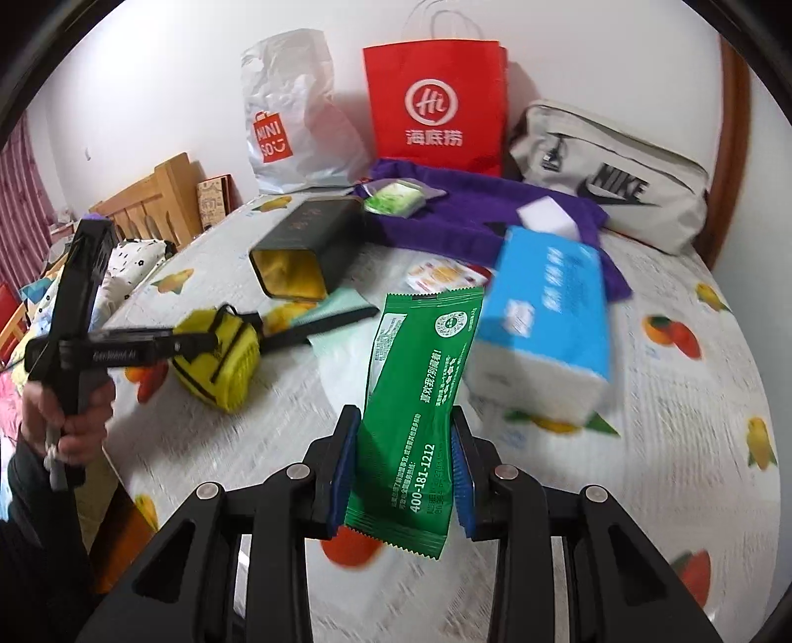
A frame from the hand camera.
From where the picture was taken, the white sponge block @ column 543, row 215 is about 303 mm away.
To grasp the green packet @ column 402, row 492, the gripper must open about 33 mm.
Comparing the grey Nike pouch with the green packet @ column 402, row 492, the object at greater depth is the grey Nike pouch.
